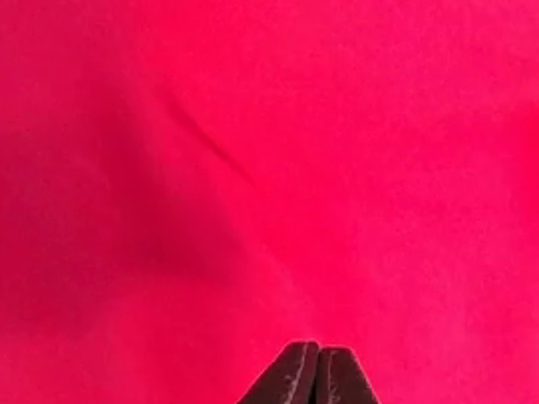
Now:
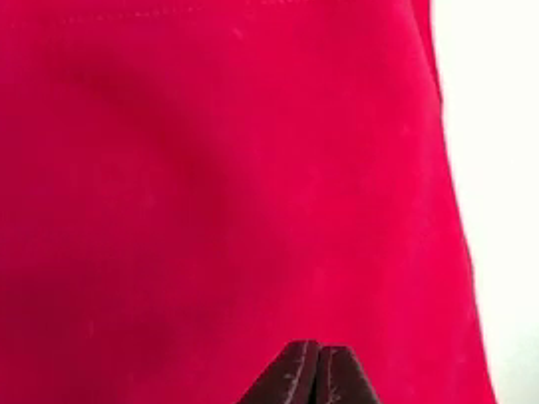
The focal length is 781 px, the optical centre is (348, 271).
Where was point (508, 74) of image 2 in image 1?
out of view
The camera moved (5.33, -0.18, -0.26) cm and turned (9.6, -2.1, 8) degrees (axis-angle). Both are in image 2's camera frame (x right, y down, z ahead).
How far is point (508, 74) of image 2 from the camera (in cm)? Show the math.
In image 1: out of view, so can't triangulate
Depth by eye ≈ 27.7 cm
